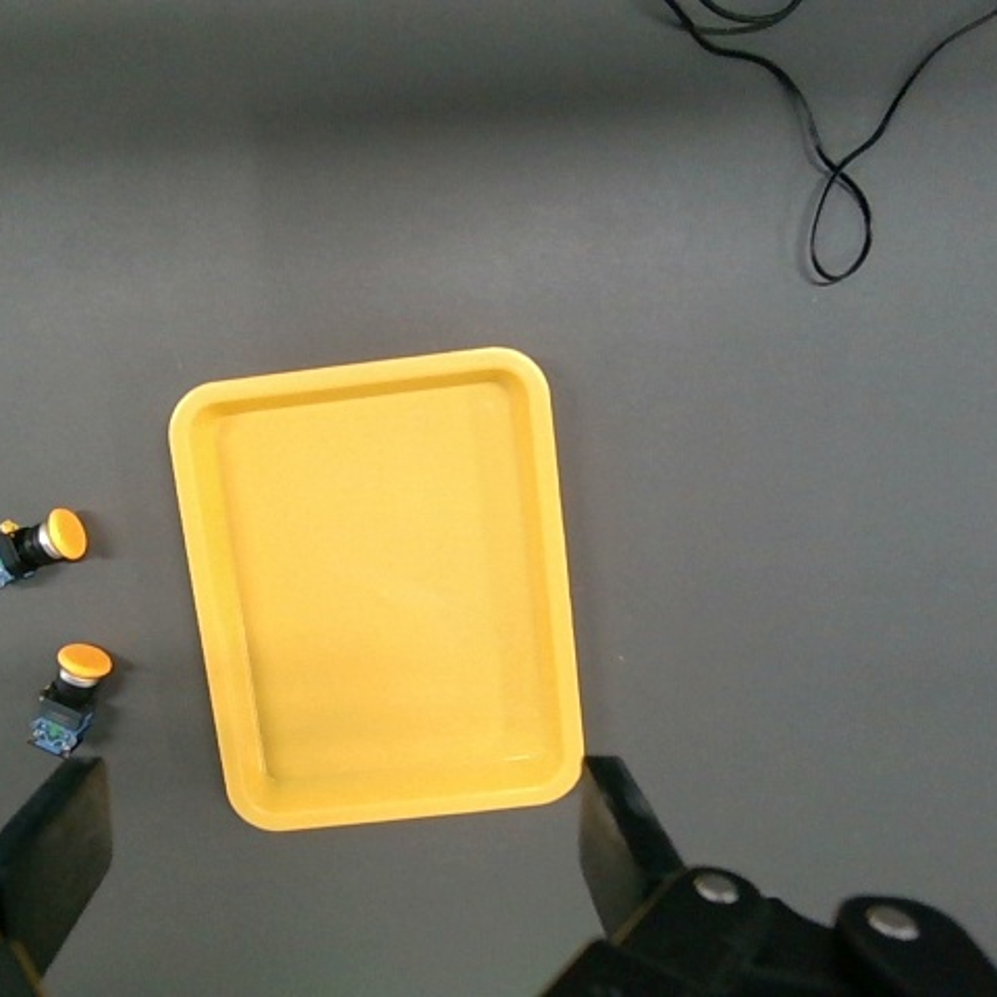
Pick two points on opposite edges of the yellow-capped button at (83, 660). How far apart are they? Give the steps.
Actual size ≈ 3.9 cm
Edges: (57, 657), (110, 665)
Apparent size = √((110 - 57)² + (665 - 657)²) = 54 px
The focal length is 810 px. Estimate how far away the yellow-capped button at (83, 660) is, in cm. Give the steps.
Distance = focal length × actual size / apparent size = 810 × 3.9 / 54 = 58.5 cm
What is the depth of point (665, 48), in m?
0.55
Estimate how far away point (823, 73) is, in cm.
54.6
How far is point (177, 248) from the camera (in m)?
0.57
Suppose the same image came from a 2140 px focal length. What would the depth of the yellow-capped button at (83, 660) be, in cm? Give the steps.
Distance = focal length × actual size / apparent size = 2140 × 3.9 / 54 = 154.6 cm
